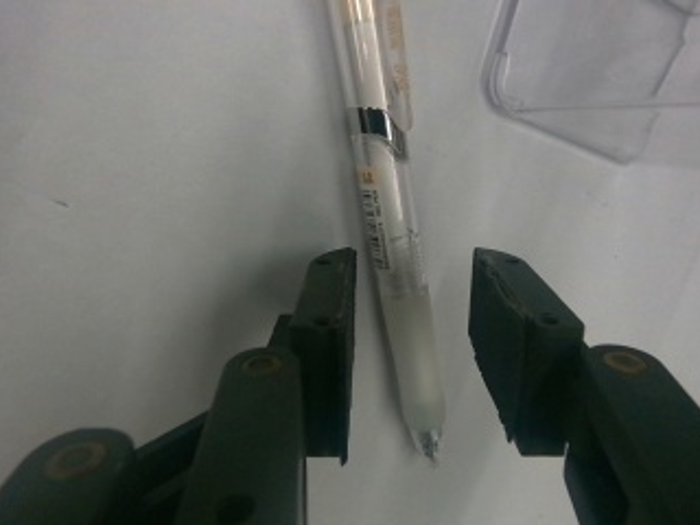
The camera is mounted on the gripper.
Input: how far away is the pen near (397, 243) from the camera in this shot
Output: In this image, the depth of the pen near (397, 243) is roughly 0.108 m.
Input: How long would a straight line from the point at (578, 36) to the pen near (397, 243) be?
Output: The Euclidean distance from the point at (578, 36) to the pen near (397, 243) measures 0.073 m.
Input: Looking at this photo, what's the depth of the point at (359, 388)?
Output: The distance between the lens and the point at (359, 388) is 0.124 m.
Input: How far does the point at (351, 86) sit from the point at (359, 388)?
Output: The segment joining the point at (359, 388) and the point at (351, 86) has a length of 0.074 m.
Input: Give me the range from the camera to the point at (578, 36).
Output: The point at (578, 36) is at a depth of 0.119 m.
